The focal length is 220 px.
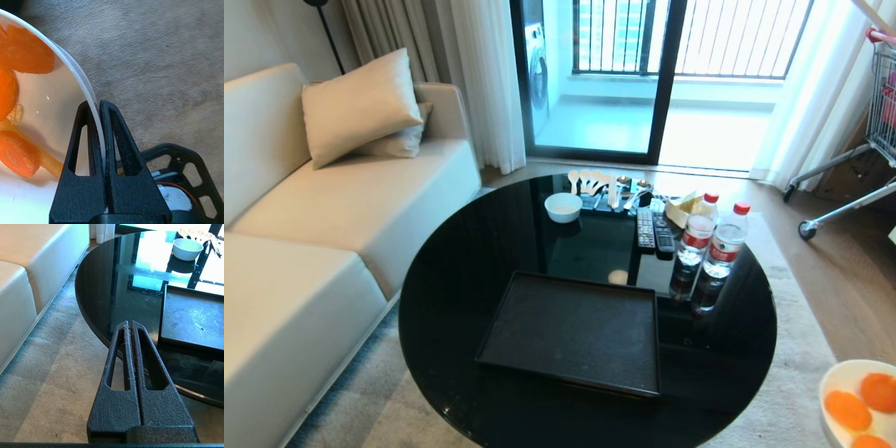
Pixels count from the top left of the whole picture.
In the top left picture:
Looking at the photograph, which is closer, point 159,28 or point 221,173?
point 159,28

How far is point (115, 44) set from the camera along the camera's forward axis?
778mm

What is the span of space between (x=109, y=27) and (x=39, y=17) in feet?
0.774

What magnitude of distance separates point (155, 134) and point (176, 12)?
429 millimetres

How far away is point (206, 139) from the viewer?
90.5 cm

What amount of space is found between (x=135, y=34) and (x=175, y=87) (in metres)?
0.235

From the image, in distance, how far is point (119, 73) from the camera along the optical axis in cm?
80.8

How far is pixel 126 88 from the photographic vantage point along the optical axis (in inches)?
32.45

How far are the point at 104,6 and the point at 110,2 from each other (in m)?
0.022

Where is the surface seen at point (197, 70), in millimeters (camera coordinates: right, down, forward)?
(293, -145, 830)

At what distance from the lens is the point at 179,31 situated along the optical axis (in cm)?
78.8

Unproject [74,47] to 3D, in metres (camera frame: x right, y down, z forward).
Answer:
(-0.130, -0.222, 0.759)

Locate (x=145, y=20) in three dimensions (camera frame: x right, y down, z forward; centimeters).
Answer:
(10.9, -30.6, 76.6)

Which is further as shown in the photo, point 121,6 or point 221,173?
point 221,173

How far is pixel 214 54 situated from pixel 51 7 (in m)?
0.577

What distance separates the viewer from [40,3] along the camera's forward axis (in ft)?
2.325

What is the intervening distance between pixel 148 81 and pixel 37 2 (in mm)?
461

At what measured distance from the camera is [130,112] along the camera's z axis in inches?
33.49

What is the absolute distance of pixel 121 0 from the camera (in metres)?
0.736

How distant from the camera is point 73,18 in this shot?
0.727 m

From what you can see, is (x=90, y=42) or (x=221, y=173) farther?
(x=221, y=173)
